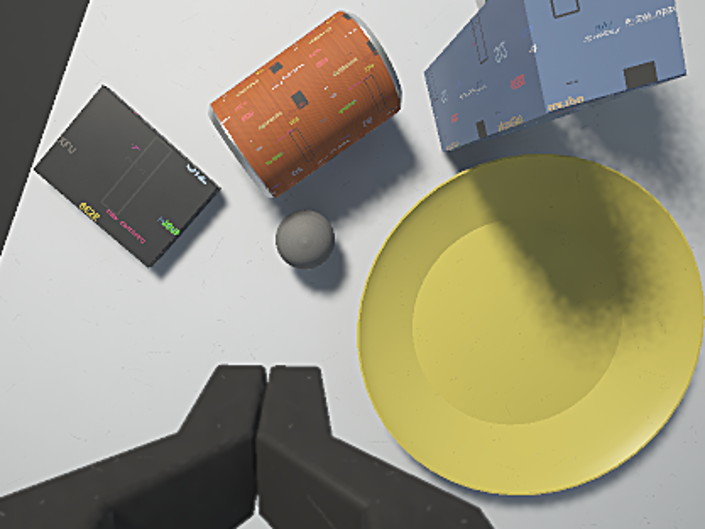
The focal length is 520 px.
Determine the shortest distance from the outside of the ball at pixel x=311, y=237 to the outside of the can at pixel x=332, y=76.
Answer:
~1.6 centimeters
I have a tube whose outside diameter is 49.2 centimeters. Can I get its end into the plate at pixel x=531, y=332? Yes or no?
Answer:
no
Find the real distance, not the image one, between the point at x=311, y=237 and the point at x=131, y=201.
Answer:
~13.4 centimeters
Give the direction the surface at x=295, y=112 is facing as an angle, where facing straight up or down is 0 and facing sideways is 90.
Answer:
~6°
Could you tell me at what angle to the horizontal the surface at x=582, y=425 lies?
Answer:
~25°
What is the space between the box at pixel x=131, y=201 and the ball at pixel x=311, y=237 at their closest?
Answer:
~5.1 centimeters
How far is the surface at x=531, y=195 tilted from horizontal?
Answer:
~26°
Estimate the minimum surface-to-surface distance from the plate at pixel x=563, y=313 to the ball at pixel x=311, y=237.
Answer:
~3.0 centimeters
